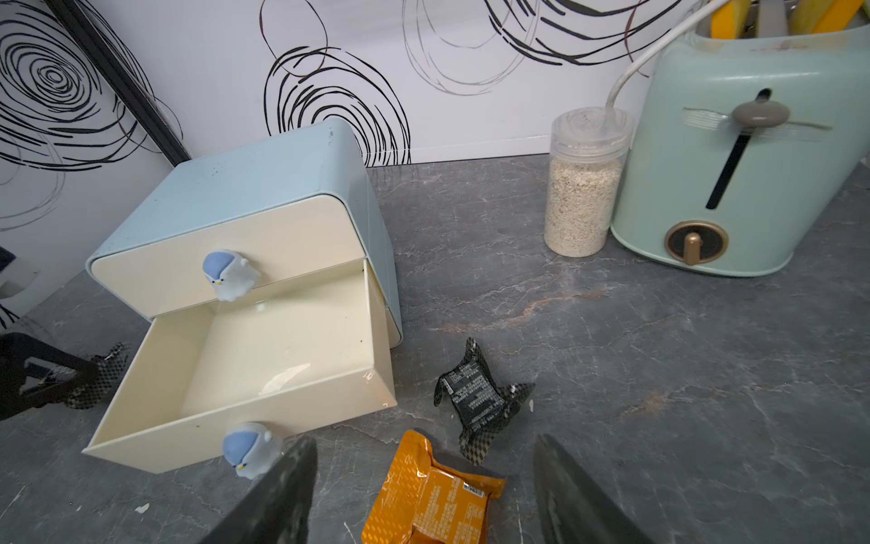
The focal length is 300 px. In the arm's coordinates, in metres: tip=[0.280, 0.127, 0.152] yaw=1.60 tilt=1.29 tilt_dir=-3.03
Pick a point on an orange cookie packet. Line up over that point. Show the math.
Orange cookie packet: at (430, 505)
Where the gripper would land: (481, 528)
Error right in the image ≈ -0.032 m
Error up in the image ≈ 0.011 m
Image right, in the arm's axes = (cos(yaw), sin(yaw)) = (cos(1.60), sin(1.60)) = (-0.029, 1.000)
Image up, in the arm's axes = (-sin(yaw), cos(yaw)) = (-1.000, -0.029)
Move = error right × image right + error up × image up = -0.032 × (-0.029, 1.000) + 0.011 × (-1.000, -0.029) = (-0.010, -0.032) m
New position = tip + move = (0.280, 0.127) + (-0.010, -0.032) = (0.270, 0.095) m
Length of the move = √((-0.010)² + (-0.032)²) = 0.034 m
Already lined up (within 0.02 m)? 0.034 ≥ 0.02, so no
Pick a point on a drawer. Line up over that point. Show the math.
Drawer: at (279, 357)
Where the gripper would land: (481, 528)
Error right in the image ≈ -0.142 m
Error up in the image ≈ 0.095 m
Image right, in the arm's axes = (cos(yaw), sin(yaw)) = (cos(1.60), sin(1.60)) = (-0.029, 1.000)
Image up, in the arm's axes = (-sin(yaw), cos(yaw)) = (-1.000, -0.029)
Move = error right × image right + error up × image up = -0.142 × (-0.029, 1.000) + 0.095 × (-1.000, -0.029) = (-0.091, -0.145) m
New position = tip + move = (0.280, 0.127) + (-0.091, -0.145) = (0.189, -0.018) m
Length of the move = √((-0.091)² + (-0.145)²) = 0.171 m
Already lined up (within 0.02 m)? 0.171 ≥ 0.02, so no
